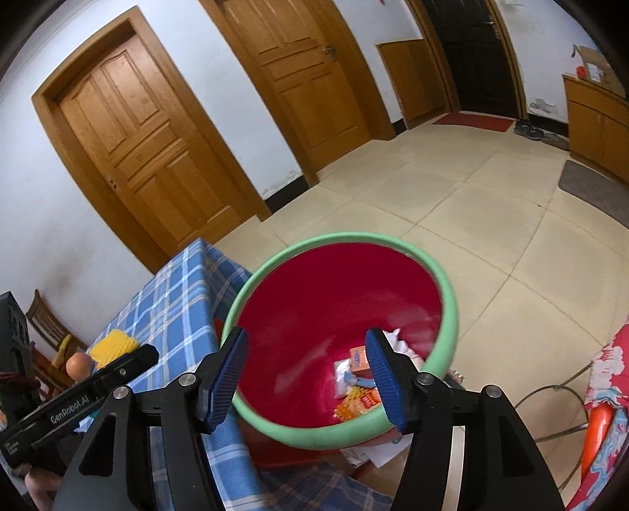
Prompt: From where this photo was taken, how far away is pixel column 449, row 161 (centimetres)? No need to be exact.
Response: 126 cm

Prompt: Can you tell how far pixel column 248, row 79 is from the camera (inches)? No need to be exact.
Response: 47 in

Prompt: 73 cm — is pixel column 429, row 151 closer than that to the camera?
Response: no

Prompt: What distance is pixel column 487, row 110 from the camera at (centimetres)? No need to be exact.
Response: 153 cm

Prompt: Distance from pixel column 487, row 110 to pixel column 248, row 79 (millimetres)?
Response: 2218 mm

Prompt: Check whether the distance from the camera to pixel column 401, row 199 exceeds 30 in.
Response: yes

